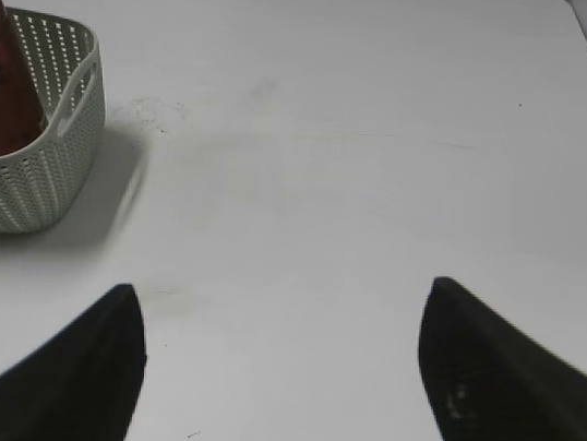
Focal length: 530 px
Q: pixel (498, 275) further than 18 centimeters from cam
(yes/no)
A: yes
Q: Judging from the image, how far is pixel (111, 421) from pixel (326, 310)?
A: 25.4 centimeters
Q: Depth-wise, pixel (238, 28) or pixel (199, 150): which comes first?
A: pixel (199, 150)
